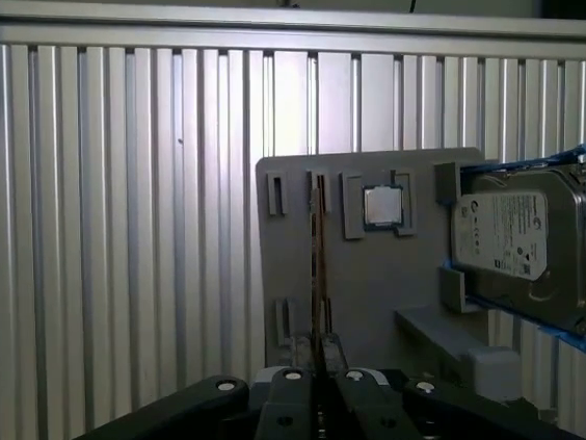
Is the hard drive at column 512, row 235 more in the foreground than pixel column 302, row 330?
Yes.
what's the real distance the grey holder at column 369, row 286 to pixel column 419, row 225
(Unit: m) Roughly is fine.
About 0.07 m apart.
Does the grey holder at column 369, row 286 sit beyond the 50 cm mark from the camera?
No.
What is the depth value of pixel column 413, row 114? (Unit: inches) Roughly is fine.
It's 15 in away.
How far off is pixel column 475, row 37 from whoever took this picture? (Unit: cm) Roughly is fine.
Close to 38 cm.
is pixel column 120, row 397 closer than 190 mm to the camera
No.
